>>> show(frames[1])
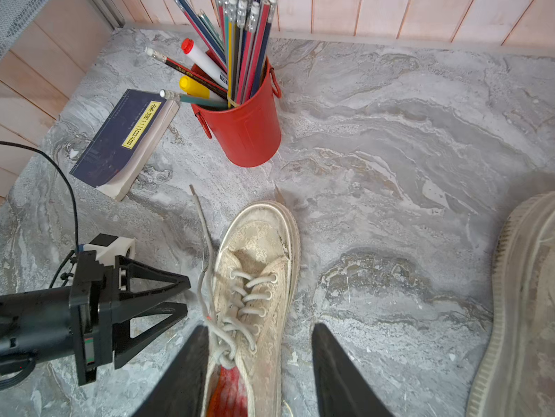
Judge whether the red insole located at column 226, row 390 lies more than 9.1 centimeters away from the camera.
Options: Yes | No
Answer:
Yes
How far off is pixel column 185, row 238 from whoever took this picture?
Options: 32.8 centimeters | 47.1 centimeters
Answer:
32.8 centimeters
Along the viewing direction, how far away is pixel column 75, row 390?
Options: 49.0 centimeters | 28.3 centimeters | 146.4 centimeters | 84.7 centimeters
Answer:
28.3 centimeters
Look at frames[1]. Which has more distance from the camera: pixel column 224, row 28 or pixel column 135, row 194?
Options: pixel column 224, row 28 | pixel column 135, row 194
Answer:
pixel column 135, row 194
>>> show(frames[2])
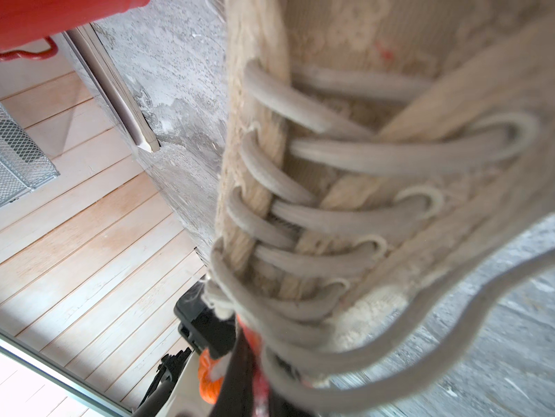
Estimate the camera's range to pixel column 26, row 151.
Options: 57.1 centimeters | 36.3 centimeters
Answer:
36.3 centimeters
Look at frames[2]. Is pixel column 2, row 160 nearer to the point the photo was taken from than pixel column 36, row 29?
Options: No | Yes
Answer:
No
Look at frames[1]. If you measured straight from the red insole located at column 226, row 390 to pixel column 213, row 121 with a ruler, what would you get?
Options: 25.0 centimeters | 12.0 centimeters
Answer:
25.0 centimeters
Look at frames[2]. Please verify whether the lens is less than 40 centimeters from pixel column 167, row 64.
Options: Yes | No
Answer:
Yes
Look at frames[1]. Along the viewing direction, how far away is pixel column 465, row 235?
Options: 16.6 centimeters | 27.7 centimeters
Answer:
27.7 centimeters
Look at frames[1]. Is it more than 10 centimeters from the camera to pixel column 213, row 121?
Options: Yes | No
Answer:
Yes
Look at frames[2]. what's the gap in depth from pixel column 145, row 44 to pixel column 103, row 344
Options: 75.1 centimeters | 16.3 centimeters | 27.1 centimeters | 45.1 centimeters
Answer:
45.1 centimeters
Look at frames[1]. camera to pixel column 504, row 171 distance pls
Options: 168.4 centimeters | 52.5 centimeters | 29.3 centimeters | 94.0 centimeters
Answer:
29.3 centimeters
